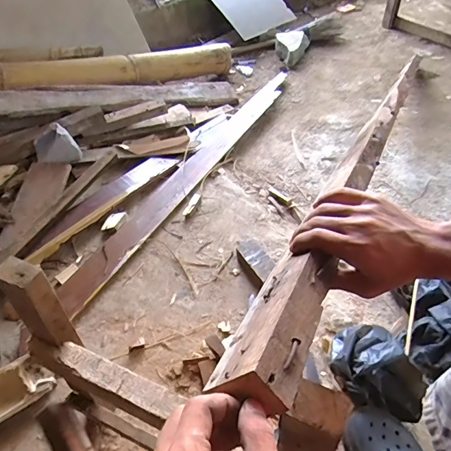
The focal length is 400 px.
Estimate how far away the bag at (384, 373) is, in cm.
77.3
